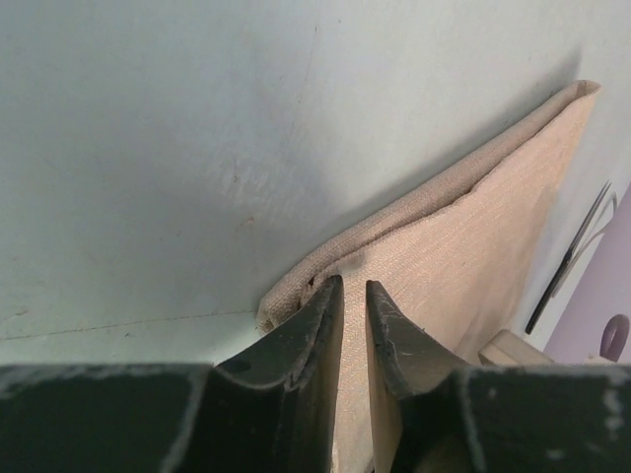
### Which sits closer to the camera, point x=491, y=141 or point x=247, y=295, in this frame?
point x=247, y=295

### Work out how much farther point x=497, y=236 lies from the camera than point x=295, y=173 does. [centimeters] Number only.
12.9

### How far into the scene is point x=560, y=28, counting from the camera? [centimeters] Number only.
20.8

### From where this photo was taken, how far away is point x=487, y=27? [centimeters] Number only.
15.9

